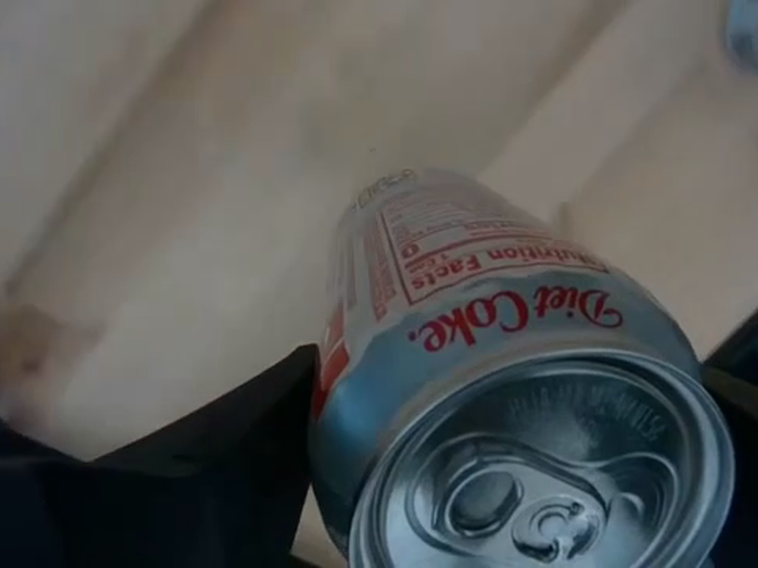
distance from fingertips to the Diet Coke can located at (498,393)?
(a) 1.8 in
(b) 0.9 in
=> (a) 1.8 in
